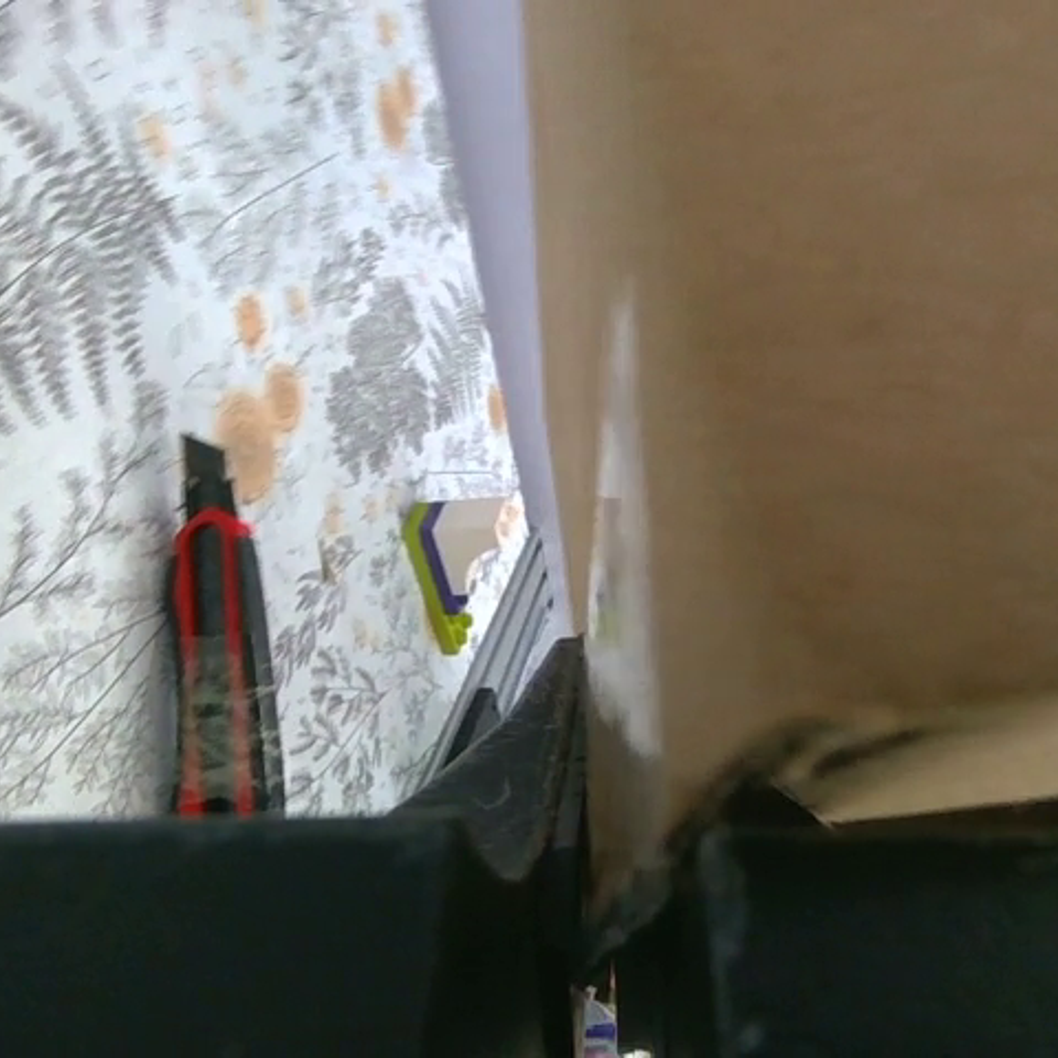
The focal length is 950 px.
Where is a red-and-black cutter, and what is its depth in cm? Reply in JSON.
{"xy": [228, 783], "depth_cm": 32.3}
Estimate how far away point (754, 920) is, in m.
0.031
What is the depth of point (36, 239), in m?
0.288
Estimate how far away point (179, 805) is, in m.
0.325
